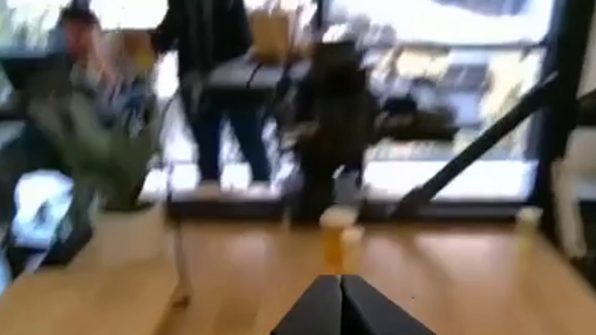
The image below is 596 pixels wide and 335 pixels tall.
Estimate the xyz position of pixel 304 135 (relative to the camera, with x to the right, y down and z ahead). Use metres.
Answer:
(0.007, -0.039, 0.616)

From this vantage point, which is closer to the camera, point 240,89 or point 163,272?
point 163,272

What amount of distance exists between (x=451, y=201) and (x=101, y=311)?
1.908 feet

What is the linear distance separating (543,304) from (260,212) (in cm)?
45.6

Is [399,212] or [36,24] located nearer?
[399,212]

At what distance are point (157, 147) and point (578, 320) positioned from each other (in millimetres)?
569

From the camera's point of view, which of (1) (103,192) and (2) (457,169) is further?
(2) (457,169)

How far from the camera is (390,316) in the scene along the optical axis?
7.8cm

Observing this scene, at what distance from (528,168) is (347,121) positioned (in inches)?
15.30

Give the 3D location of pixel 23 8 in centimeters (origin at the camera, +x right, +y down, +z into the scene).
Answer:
(-155.6, -89.7, 283.0)

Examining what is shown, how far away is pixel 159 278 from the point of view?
0.557m

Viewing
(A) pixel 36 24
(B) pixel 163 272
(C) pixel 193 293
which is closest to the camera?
(B) pixel 163 272

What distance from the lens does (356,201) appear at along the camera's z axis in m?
0.801

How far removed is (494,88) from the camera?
263.8 cm

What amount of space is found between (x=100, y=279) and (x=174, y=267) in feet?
0.279

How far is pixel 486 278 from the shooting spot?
627mm

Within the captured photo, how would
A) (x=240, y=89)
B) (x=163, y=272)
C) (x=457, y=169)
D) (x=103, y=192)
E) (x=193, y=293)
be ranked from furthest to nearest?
1. (x=240, y=89)
2. (x=457, y=169)
3. (x=103, y=192)
4. (x=193, y=293)
5. (x=163, y=272)

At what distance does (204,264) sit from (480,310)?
1.200ft

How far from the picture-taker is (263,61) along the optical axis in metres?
1.374

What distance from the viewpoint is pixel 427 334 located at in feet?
0.236

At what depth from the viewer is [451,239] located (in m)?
0.730

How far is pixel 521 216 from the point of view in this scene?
0.740 m

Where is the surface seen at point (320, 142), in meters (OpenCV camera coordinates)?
(0.028, -0.030, 0.617)
